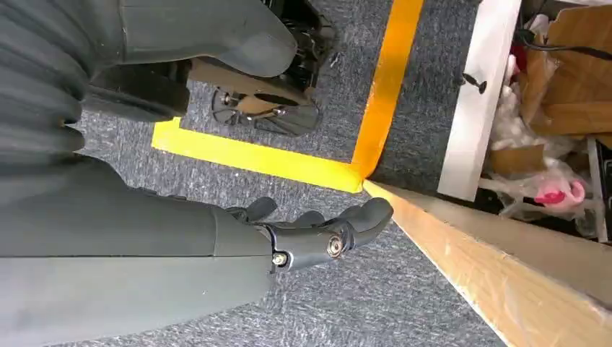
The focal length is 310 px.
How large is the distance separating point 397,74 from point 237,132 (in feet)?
1.239

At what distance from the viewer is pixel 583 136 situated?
0.539m

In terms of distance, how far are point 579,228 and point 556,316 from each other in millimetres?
624

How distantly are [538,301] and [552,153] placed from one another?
0.611 meters

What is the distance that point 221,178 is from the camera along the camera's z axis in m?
0.726

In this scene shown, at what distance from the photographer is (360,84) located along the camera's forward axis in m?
0.685

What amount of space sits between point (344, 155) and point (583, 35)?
43.8 centimetres

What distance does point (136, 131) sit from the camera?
29.53 inches

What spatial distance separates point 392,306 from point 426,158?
0.331 metres

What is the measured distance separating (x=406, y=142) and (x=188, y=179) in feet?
1.655

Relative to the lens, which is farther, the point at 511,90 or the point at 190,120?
the point at 190,120

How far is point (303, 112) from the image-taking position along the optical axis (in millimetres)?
692

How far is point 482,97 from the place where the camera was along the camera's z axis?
0.542m

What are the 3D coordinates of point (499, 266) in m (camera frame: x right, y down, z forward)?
(0.043, 0.020, 0.068)

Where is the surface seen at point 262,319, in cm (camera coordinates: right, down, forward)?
(-10.2, 33.0, 71.6)

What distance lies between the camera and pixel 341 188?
69.3cm

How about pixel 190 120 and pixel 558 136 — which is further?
pixel 190 120

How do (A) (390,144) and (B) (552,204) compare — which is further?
(A) (390,144)

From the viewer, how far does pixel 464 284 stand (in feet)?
0.269

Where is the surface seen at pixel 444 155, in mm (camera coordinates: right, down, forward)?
(294, -44, 666)

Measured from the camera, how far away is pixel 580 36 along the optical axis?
0.475m
